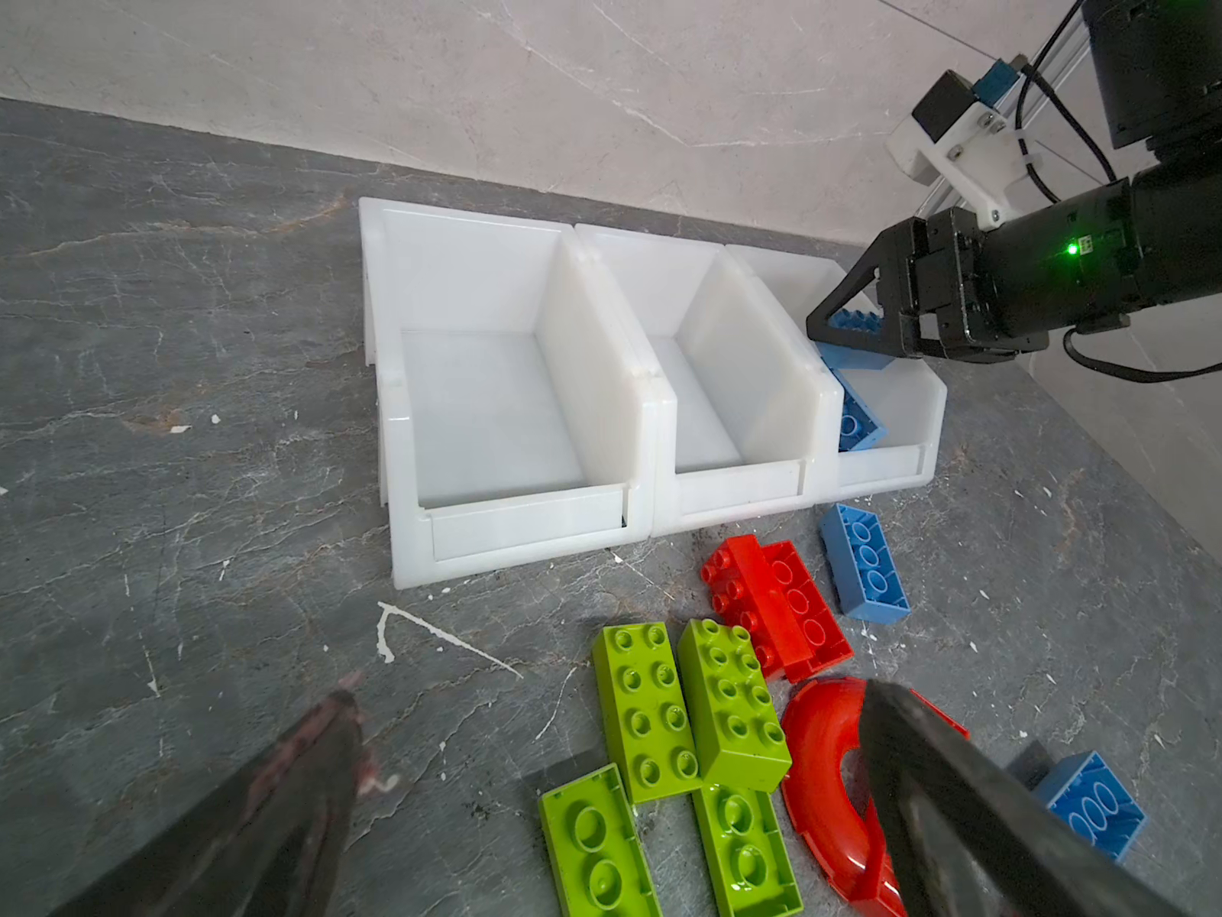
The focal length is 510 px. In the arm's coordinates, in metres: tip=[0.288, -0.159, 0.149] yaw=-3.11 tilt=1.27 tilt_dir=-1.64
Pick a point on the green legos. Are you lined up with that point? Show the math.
Green legos: at (677, 717)
Where the gripper would land, going straight down: (498, 860)
Error right in the picture ≈ 0.065 m
Error up in the picture ≈ 0.044 m
Picture right, in the arm's axes = (cos(yaw), sin(yaw)) = (cos(-3.11), sin(-3.11)) = (-1.000, -0.032)
Picture up, in the arm's axes = (-sin(yaw), cos(yaw)) = (0.032, -1.000)
Move = error right × picture right + error up × picture up = 0.065 × (-1.000, -0.032) + 0.044 × (0.032, -1.000) = (-0.064, -0.046) m
Target = tip + move = (0.288, -0.159) + (-0.064, -0.046) = (0.224, -0.205) m
Length of the move = √((-0.064)² + (-0.046)²) = 0.079 m
Lined up (within 0.02 m)? 0.079 ≥ 0.02, so no
